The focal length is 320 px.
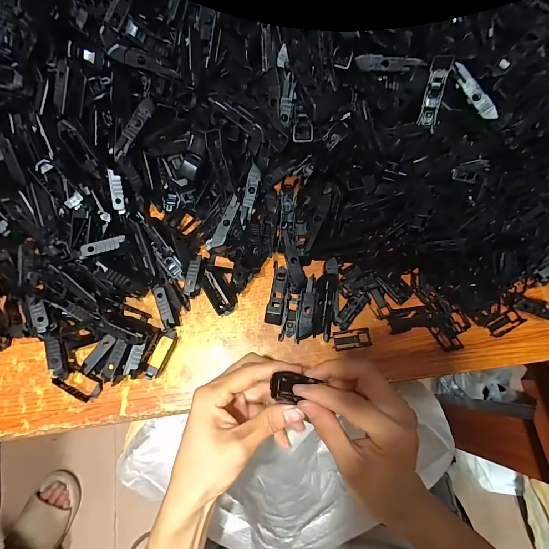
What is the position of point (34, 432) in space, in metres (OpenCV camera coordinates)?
(-0.232, 0.153, 0.312)

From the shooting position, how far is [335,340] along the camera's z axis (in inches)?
13.49

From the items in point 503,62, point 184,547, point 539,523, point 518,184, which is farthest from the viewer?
point 539,523

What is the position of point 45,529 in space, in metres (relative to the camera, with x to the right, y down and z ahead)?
(-0.528, 0.588, 0.743)

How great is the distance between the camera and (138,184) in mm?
347

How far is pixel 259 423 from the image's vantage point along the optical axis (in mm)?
237

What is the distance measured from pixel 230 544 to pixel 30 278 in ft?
1.057

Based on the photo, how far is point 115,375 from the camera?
1.013ft

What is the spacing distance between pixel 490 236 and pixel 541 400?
0.239m

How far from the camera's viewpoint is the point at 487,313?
0.332 metres

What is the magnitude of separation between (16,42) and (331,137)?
1.016ft

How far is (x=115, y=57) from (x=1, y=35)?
0.337ft

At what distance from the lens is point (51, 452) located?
2.833 ft

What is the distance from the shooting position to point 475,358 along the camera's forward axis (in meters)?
0.335

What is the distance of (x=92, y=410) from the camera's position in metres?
0.320

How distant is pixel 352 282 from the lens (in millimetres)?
346

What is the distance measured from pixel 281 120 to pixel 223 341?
9.20 inches

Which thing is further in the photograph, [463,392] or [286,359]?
[463,392]

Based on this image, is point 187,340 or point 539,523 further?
point 539,523

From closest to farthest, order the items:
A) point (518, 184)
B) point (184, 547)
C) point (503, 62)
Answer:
point (184, 547), point (503, 62), point (518, 184)

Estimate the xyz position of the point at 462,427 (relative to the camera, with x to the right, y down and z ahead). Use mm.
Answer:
(344, 279, 588)

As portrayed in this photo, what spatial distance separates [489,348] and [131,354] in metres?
0.364

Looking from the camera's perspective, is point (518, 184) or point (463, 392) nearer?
point (518, 184)
